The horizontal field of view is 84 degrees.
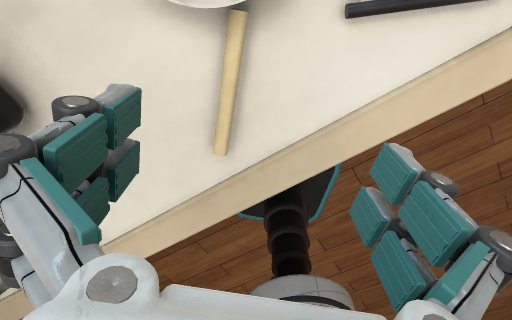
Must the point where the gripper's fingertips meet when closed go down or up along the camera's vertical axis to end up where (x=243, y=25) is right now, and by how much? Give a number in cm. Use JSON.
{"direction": "up", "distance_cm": 11.2}

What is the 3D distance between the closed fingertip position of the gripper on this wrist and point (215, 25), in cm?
16.1

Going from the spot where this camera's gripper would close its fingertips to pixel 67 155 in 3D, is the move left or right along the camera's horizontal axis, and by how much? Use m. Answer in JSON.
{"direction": "left", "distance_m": 0.055}

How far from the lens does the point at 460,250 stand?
0.315 feet

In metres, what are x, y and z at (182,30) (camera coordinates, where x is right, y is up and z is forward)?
(-0.066, 0.116, 0.254)

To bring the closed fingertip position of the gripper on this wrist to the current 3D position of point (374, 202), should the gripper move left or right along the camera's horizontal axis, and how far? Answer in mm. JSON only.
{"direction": "right", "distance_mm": 60}

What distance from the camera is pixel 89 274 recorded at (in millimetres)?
49

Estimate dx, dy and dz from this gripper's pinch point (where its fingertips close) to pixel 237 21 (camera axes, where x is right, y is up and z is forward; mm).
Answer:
(-16, 114, 87)

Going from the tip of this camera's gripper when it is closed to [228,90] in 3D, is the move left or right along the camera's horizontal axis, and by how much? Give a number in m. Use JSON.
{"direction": "left", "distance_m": 0.027}

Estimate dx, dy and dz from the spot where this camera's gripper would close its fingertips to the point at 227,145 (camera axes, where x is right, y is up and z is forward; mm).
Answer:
(-31, 14, 150)

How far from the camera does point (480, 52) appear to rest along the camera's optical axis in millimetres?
258

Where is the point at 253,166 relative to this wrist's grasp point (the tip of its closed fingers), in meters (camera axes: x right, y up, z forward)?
(-0.004, -0.009, 0.174)

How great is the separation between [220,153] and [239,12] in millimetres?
135

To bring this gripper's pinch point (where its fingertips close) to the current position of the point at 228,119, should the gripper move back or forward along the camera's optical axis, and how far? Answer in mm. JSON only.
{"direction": "forward", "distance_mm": 132}

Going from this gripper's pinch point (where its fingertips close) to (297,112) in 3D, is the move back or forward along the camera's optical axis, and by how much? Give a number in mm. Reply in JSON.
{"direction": "forward", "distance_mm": 144}

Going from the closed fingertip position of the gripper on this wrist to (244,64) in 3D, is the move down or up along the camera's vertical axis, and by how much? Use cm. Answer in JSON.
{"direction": "up", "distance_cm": 8.9}

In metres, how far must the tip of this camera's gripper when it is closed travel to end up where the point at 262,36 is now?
0.154

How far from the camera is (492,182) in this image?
4.855 feet
